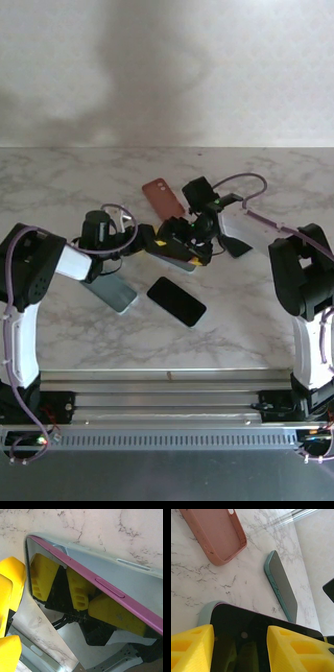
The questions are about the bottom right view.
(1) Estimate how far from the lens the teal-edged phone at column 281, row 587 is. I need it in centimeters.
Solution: Maybe 25.7 cm.
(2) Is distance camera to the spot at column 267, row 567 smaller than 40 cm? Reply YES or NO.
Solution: YES
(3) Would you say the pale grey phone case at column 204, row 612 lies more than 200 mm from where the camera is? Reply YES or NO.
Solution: NO
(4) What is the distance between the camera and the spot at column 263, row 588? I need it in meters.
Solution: 0.215 m.
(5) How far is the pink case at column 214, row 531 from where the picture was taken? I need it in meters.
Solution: Estimated at 0.139 m.
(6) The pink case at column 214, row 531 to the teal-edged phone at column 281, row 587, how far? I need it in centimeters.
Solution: Best guess: 15.7 cm.
